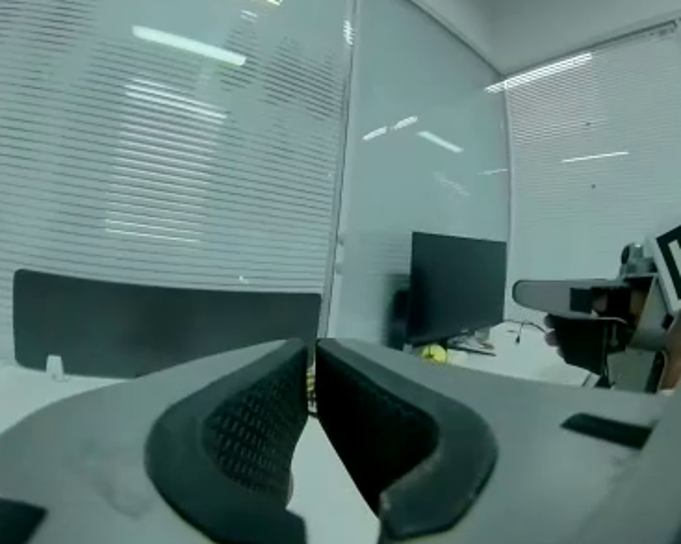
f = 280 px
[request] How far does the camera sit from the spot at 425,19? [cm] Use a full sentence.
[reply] In this image, the depth of the spot at 425,19 is roughly 101.5 centimeters.
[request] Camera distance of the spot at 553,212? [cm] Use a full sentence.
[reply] The spot at 553,212 lies at roughly 138.0 centimeters from the camera.
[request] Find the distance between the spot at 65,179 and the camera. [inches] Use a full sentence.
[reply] The camera sees the spot at 65,179 at a depth of 16.9 inches.
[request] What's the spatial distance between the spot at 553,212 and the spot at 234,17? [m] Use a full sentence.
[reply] The spot at 234,17 lies at a distance from the spot at 553,212 of about 1.767 meters.
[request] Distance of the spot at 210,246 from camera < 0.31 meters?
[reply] No
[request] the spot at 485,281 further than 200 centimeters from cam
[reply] No
